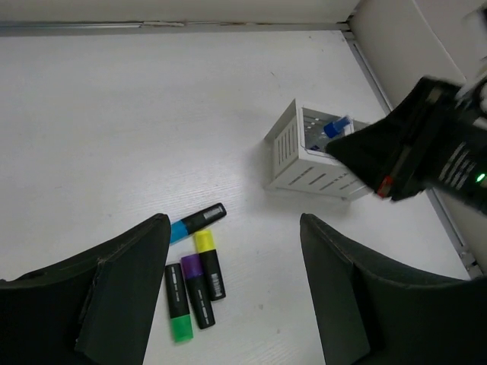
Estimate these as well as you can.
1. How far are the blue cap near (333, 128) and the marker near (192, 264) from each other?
30.2 centimetres
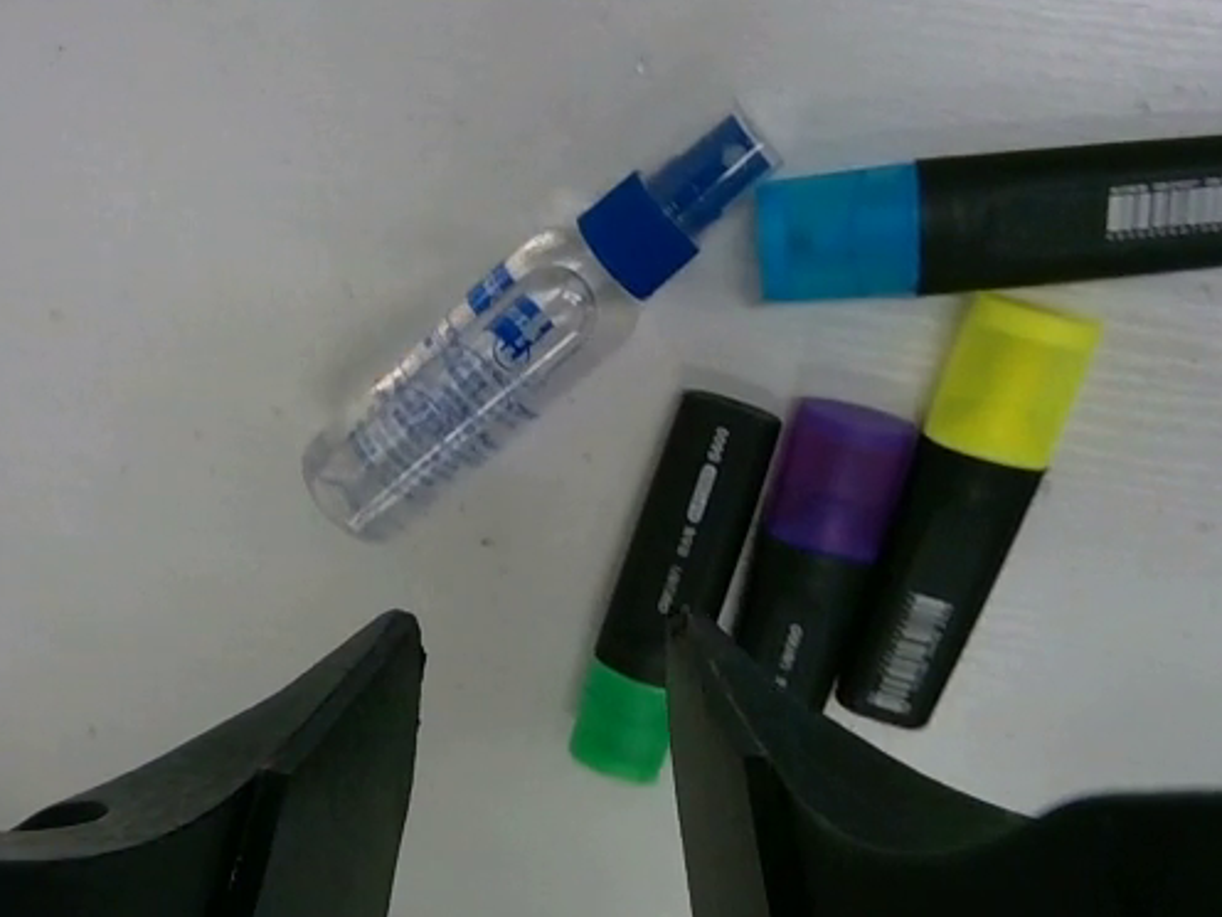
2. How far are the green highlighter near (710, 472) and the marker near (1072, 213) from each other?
8.9 centimetres
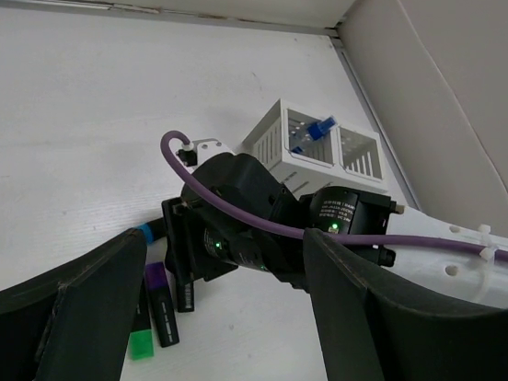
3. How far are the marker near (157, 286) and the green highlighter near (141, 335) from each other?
6.0 centimetres
